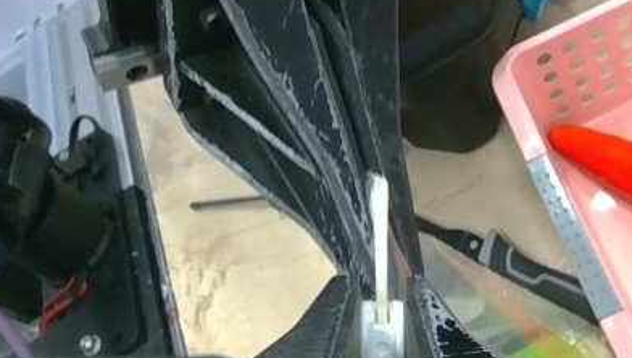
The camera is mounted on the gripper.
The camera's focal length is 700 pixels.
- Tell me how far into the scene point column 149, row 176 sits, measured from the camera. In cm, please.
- The estimated depth of point column 149, row 176 from the camera is 55.7 cm.
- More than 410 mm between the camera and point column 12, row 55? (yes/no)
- yes
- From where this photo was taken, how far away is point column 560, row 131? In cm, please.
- Point column 560, row 131 appears at a camera distance of 38.4 cm.
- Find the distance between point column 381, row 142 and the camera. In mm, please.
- From where the picture was taken, point column 381, row 142 is about 162 mm away.
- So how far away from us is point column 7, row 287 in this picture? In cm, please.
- The camera is separated from point column 7, row 287 by 52.3 cm.
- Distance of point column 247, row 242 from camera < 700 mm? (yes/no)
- yes
